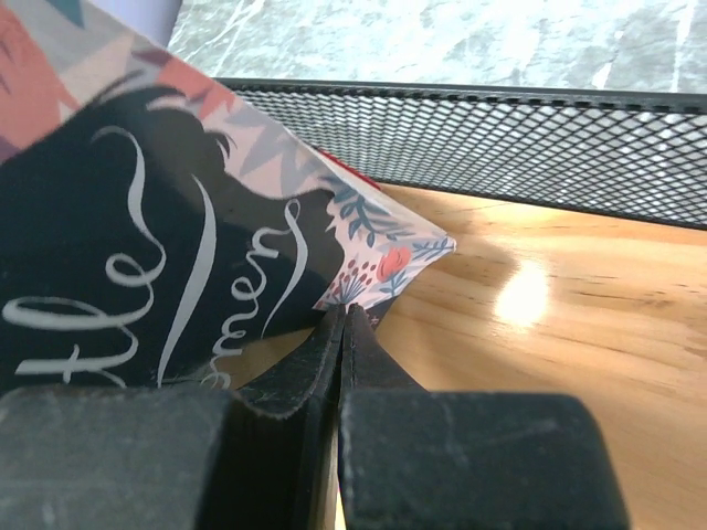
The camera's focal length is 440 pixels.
Q: What margin of depth does the surface at (x=254, y=40) have over the surface at (x=473, y=247)? No need to be exact. Don't use digits.
A: Three hundred six millimetres.
Q: Estimate depth: the surface at (x=181, y=453). No need to be exact. Don't use digits.
A: Thirty-one millimetres.
Q: Guess how far the surface at (x=246, y=480) is from the lens. No need to be exact. Don't use digits.
A: Forty millimetres.
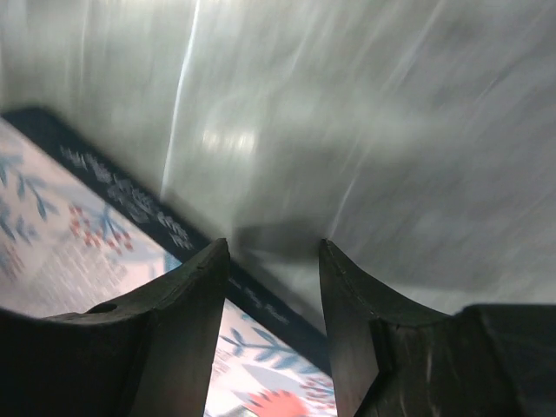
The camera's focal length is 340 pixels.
Q: Estimate depth: the surface at (x=470, y=120). No need to be exact. Don't use digits.
A: One hundred seventeen millimetres.
Q: Guess how far the surface at (x=340, y=82) is from the lens. No need to be exact. Don't use digits.
A: One hundred nineteen millimetres.
